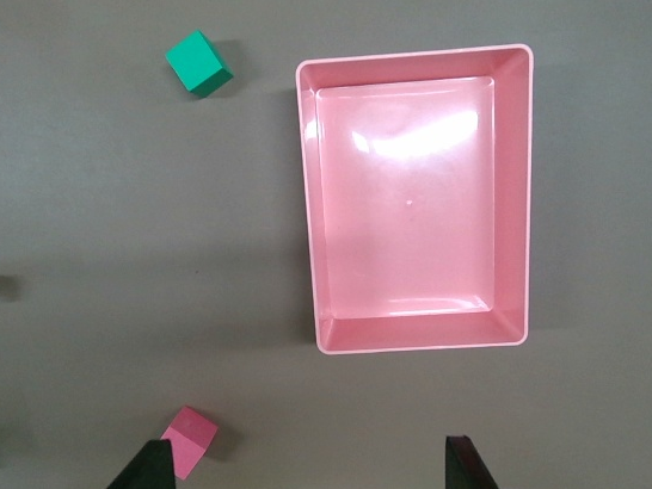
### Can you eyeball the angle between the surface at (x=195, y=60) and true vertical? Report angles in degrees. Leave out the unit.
88

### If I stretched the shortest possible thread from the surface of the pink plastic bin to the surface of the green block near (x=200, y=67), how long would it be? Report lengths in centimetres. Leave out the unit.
8.8

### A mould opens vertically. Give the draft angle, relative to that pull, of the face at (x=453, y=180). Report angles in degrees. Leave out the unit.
89

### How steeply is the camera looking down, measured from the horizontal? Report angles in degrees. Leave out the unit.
80

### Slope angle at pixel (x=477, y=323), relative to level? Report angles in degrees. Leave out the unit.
85

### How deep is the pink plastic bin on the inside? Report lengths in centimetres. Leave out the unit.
8.9

